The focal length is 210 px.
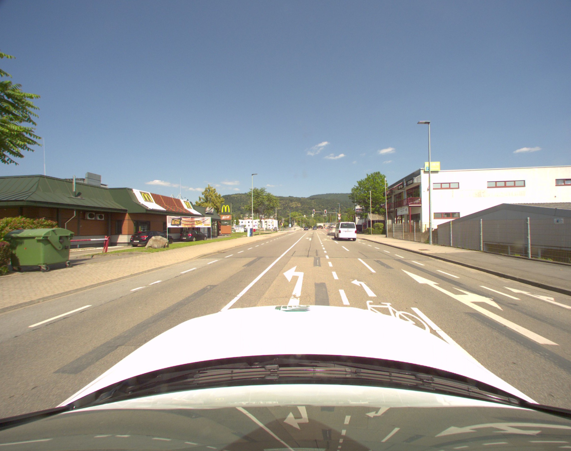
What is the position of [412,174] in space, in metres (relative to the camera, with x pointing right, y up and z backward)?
(18.26, 7.35, -31.86)

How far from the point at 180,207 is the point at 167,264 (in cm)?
1915

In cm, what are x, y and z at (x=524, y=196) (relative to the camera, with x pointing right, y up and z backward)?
(3014, 349, -2744)

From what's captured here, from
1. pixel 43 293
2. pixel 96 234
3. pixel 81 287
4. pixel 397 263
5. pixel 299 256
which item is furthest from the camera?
pixel 96 234

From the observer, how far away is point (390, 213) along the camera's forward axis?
134ft

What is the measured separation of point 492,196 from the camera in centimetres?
2788

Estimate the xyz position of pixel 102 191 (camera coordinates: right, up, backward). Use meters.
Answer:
(-16.93, 2.97, -19.33)

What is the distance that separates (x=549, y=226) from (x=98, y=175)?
3434 centimetres

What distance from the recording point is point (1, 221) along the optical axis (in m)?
15.3

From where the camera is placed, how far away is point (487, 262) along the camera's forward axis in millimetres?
8344

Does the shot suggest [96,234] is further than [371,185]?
No

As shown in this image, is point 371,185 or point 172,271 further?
point 371,185

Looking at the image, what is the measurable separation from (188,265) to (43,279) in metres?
4.09

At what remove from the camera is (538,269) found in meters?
6.78

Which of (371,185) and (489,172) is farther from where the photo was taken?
(371,185)

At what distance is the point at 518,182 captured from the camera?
1102 inches

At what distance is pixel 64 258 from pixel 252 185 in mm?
24921

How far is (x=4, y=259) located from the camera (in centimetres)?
642

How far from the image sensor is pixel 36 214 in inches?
588

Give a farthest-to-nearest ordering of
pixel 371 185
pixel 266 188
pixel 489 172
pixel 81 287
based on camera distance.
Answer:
pixel 266 188, pixel 371 185, pixel 489 172, pixel 81 287

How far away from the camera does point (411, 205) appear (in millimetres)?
29128

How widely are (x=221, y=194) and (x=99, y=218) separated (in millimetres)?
39499

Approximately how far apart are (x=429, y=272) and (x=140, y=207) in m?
22.2
